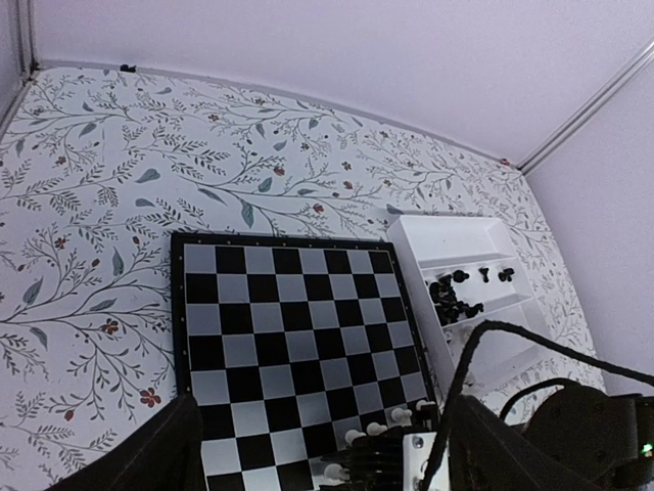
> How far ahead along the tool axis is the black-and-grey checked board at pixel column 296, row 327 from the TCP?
Roughly 21.0 cm.
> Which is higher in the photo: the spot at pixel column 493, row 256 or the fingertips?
The spot at pixel column 493, row 256.
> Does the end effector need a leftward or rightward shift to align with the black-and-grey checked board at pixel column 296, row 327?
Left.
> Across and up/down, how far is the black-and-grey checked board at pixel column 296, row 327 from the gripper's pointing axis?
Left 2.9 cm, down 14.0 cm.
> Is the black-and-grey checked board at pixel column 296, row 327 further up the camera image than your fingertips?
Yes.
